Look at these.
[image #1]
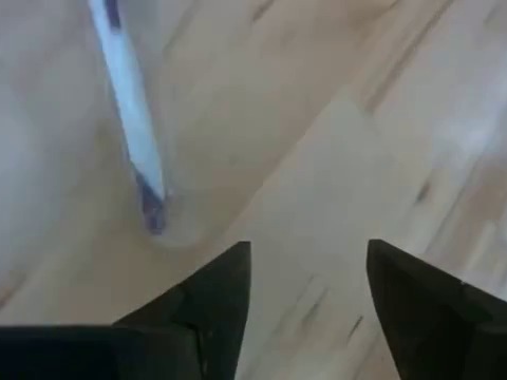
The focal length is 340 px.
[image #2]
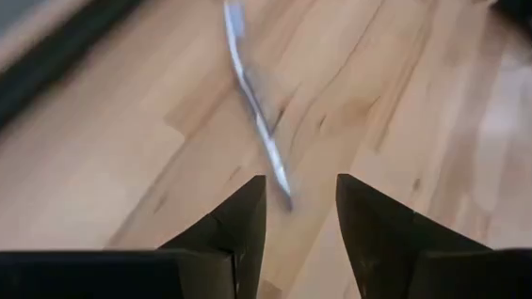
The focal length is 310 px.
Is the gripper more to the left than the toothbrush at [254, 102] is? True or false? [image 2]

false

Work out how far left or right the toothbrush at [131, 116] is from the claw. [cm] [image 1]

Just about 6 cm to the left.

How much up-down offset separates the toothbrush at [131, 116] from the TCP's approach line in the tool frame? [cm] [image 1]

4 cm up in the tool frame.

